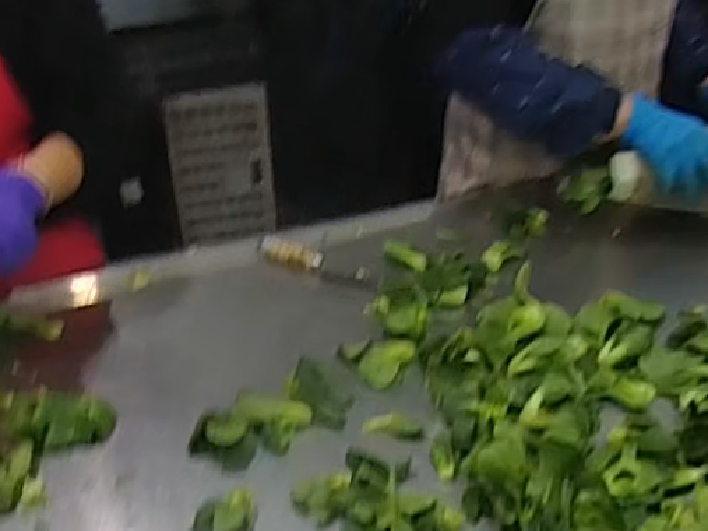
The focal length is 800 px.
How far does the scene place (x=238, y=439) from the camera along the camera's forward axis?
801 millimetres

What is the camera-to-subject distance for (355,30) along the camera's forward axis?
2130 mm

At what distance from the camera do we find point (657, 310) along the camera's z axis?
94.1 cm

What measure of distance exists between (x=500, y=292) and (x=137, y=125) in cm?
165.0

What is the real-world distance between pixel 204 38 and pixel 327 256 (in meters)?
1.410

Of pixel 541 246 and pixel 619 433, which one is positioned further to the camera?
pixel 541 246

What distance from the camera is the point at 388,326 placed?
920mm

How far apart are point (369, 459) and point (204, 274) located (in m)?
0.450

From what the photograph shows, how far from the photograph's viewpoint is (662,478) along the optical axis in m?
0.734

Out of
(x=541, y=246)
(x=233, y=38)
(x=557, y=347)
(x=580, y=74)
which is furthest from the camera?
(x=233, y=38)

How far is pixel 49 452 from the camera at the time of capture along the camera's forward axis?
2.638ft

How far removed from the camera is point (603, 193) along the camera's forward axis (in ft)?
3.706

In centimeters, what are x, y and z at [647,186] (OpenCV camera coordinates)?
(38.8, -10.5, 108.4)

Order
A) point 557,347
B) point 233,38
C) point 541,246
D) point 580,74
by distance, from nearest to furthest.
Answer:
point 557,347 → point 580,74 → point 541,246 → point 233,38

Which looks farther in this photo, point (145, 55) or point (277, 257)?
point (145, 55)

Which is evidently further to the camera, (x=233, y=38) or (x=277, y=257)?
(x=233, y=38)

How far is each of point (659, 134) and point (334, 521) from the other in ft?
2.184

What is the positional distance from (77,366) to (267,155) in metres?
1.552

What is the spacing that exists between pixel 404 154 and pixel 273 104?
43.3 centimetres

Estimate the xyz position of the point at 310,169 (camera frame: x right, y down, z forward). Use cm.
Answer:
(-12.7, -28.1, 235.3)

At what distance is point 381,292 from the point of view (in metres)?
1.018

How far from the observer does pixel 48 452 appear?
804 millimetres

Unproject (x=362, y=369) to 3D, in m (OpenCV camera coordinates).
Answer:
(0.009, 0.117, 0.903)
